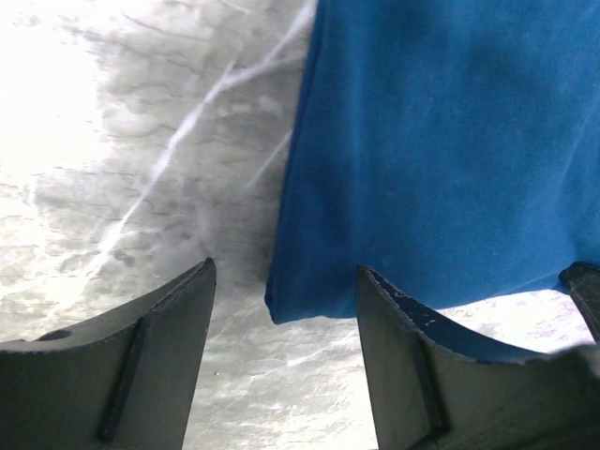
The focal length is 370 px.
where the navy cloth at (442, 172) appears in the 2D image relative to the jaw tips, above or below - above
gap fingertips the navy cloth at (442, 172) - 0.076 m
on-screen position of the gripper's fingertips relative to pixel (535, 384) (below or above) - above
